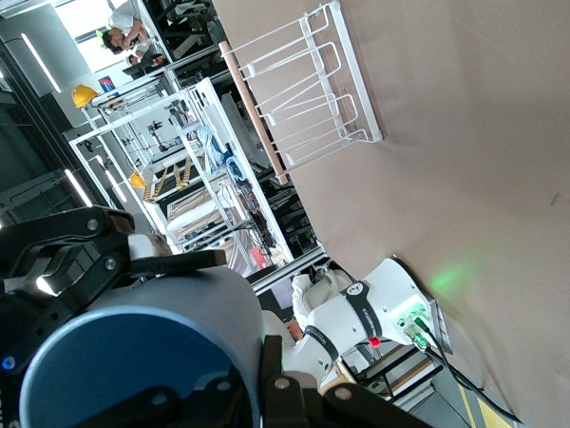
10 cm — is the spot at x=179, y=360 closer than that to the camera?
no
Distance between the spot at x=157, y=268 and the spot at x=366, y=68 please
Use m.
about 0.517 m
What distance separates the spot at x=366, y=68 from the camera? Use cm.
about 58.6 cm
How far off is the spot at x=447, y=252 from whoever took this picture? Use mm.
about 629 mm
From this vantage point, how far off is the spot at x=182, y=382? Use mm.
about 188 mm
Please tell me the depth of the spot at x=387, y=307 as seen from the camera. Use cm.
about 78.8 cm
